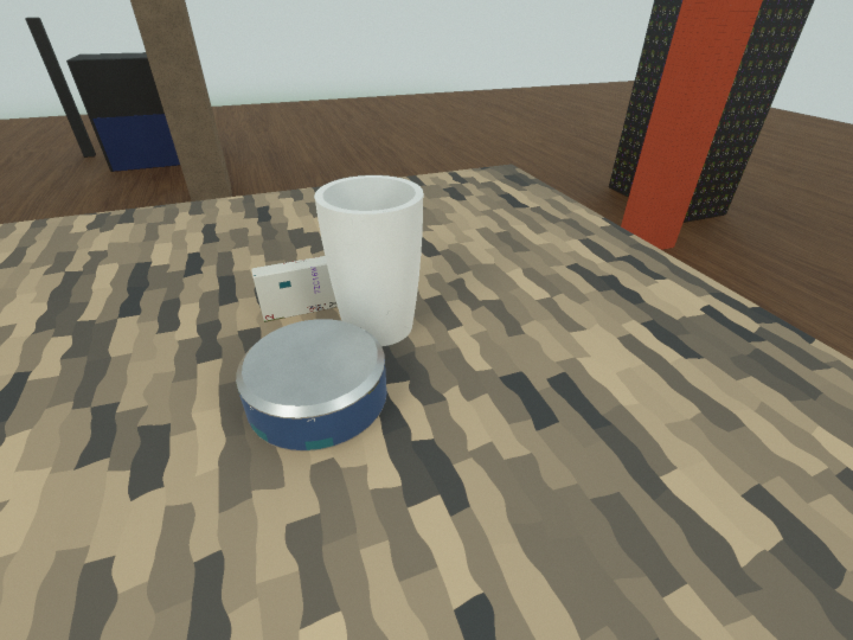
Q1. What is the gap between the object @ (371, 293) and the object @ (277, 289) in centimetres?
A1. 1.1

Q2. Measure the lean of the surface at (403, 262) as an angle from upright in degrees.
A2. 4

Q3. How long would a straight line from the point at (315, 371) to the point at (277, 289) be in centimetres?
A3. 11.1

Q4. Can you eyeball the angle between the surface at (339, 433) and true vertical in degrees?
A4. 0

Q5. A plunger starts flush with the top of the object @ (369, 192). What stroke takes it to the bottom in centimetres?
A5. 10.1

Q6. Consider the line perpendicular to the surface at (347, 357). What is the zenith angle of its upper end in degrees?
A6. 0

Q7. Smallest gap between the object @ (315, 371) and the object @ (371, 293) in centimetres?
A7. 1.3

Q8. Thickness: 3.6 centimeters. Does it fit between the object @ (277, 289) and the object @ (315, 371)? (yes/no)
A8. yes

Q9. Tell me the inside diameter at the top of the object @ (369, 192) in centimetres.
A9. 5.9

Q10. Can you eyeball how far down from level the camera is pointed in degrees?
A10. 36

